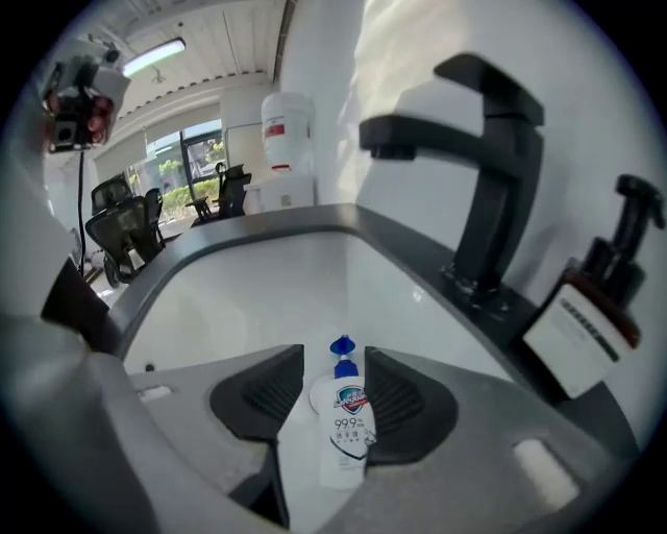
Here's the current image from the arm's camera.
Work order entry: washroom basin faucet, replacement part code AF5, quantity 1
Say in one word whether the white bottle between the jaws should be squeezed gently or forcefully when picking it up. Gently
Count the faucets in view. One faucet
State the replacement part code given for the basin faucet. AF5
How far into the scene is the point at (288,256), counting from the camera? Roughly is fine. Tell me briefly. 10in.
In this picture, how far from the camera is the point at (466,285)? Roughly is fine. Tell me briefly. It's about 4in away.
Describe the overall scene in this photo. A gripper with two black ridged jaws reaches over a white basin with a dark rim, and a white bottle with a blue top sits between the jaws. A black faucet and a dark pump bottle with a white label stand on the right side of the rim. In the background there are black office chairs near a bright window and a white container against the wall.
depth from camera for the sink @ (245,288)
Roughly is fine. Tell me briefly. About 10in from the camera.
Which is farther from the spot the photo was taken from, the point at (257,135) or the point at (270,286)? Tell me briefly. I'd go with the point at (257,135).
